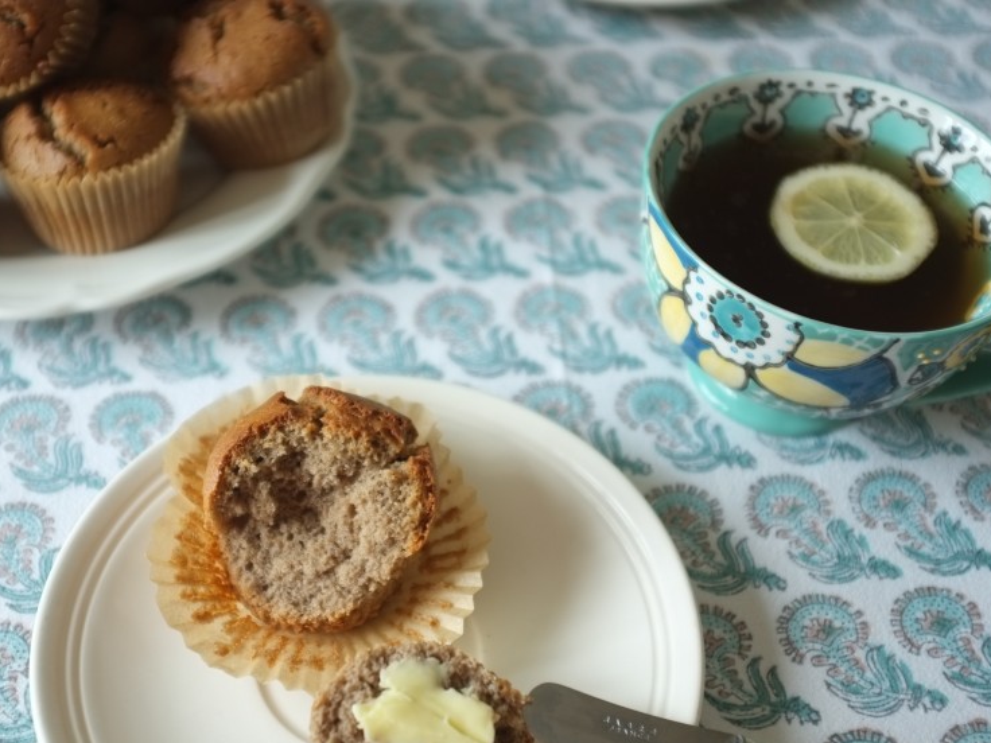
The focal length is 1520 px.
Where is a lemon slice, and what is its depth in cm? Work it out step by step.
Pixel: (852, 222)
Opposite edges: (770, 203), (936, 244)
Apparent size = sqrt((936 - 770)^2 + (244 - 203)^2) = 171 px
Real size ≈ 5.4 cm
Depth = focal length * real size / apparent size = 1520 * 5.4 / 171 = 48.0 cm
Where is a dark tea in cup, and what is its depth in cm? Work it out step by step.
Pixel: (793, 286)
Opposite edges: (672, 186), (972, 302)
Apparent size = sqrt((972 - 672)^2 + (302 - 186)^2) = 322 px
Real size ≈ 10.2 cm
Depth = focal length * real size / apparent size = 1520 * 10.2 / 322 = 48.1 cm
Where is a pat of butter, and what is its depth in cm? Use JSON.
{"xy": [427, 726], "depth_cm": 40.8}
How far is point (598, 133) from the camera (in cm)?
60.3
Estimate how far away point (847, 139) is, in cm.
50.6
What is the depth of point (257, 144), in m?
0.560
